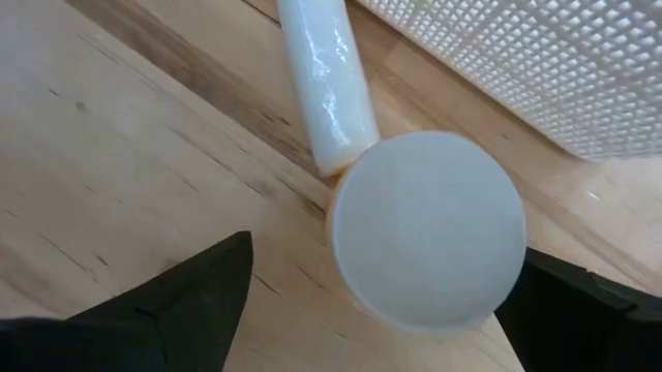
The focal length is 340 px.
If a photographer sorted just the round white cap at <429, 233> and the white tube at <322, 84> into near and far layers, would the white tube at <322, 84> go in the background or the foreground? Answer: the background
If the round white cap at <429, 233> were nudged slightly rightward in the image, would it get farther sideways from the white tube at <322, 84>? Answer: yes
To carry the white tube at <322, 84> over to the round white cap at <429, 233>, should the arm head toward the right side of the frame? Answer: yes
If a sensor reports each object's distance from the lens in meters, which reading would be higher, the round white cap at <429, 233> or the white tube at <322, 84>? Answer: the white tube
